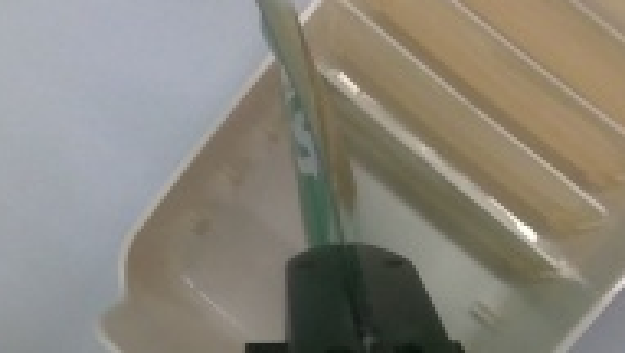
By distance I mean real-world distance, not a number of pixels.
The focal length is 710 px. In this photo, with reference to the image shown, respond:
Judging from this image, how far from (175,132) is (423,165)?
11.5 centimetres

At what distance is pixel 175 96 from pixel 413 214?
122mm

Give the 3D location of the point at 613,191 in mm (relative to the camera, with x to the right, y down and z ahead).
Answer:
(117, 6, 284)

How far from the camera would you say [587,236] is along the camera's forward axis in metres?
0.276

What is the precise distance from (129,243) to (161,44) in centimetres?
10.6

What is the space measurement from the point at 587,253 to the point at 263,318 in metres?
0.140

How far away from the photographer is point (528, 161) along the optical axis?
0.284 meters

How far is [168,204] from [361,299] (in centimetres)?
18.9

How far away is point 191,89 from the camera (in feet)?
1.097

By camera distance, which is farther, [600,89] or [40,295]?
[40,295]

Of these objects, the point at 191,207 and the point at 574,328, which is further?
the point at 191,207

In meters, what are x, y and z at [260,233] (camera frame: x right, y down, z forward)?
(-0.024, 0.027, 0.323)

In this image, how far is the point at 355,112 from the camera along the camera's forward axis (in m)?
0.311

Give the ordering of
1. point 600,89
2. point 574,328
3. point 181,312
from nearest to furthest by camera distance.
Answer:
point 574,328 → point 600,89 → point 181,312

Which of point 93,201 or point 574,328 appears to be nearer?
point 574,328

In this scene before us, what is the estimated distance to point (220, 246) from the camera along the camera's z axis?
1.063 ft

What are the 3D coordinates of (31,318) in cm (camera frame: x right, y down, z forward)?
(-13.6, 6.9, 33.2)

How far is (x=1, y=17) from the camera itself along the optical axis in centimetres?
34.4

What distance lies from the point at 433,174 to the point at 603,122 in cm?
7.0

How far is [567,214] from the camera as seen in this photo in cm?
28.8

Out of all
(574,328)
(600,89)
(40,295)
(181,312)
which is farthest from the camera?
(40,295)

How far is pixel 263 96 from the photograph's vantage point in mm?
302

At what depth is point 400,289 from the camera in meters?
0.114
